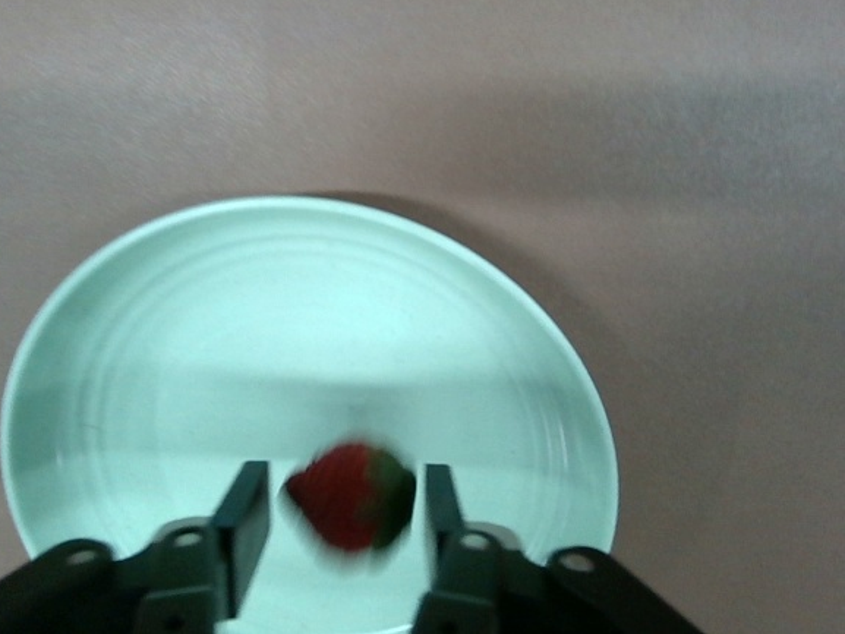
Fingertips: closer than 120 millimetres to the plate seen at x=276, y=324?
Answer: yep
To point the jaws dead-on at the blurred strawberry seen at x=347, y=497, how much should they move horizontally and vertically in the gripper frame? A rough figure will do. Don't use digits.
Answer: one millimetre right / six millimetres up
